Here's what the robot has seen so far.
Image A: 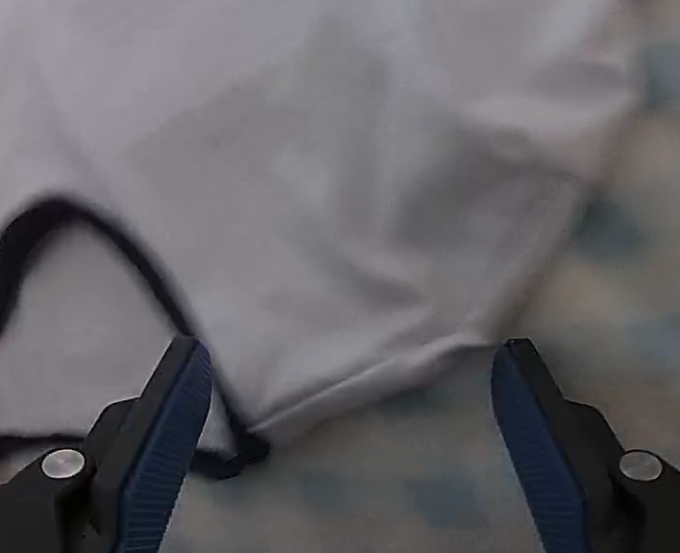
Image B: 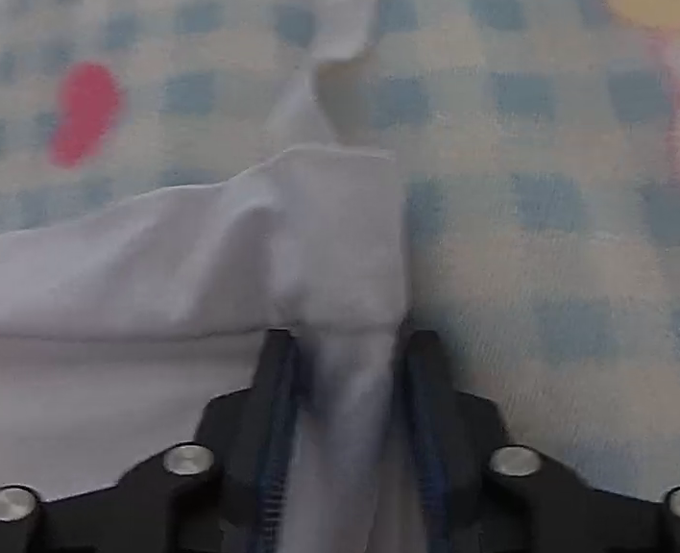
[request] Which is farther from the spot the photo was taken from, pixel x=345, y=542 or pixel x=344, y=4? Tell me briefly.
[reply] Pixel x=344, y=4 is the farther one.
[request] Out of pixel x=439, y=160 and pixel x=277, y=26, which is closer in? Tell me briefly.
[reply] That's pixel x=439, y=160.
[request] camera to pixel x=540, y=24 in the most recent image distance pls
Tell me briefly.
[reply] Close to 12.7 cm.
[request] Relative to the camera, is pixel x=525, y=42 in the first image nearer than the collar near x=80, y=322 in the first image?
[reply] Yes
